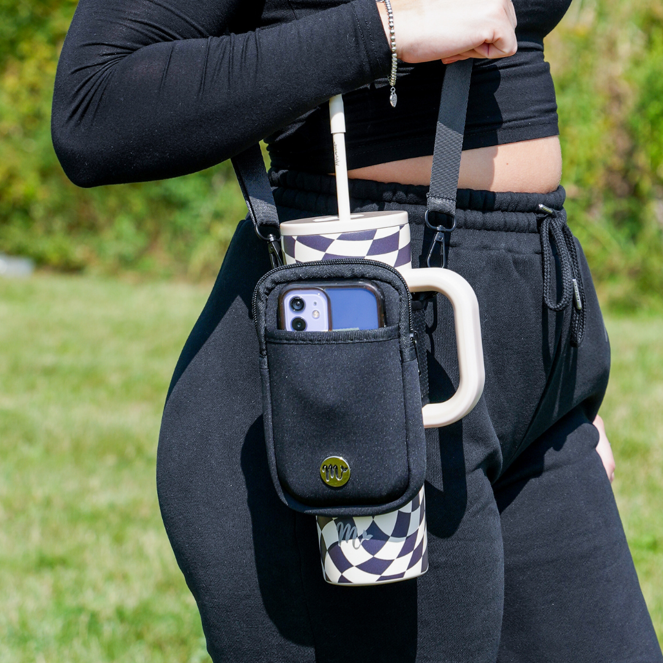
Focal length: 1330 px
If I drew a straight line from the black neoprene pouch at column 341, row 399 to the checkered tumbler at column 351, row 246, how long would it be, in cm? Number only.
11.7

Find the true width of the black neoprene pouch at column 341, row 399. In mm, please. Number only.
115

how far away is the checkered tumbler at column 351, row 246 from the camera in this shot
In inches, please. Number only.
39.3

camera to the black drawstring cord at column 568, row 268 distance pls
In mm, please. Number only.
1118

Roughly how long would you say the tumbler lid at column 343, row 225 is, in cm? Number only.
9.5

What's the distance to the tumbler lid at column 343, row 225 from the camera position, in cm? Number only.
99.3

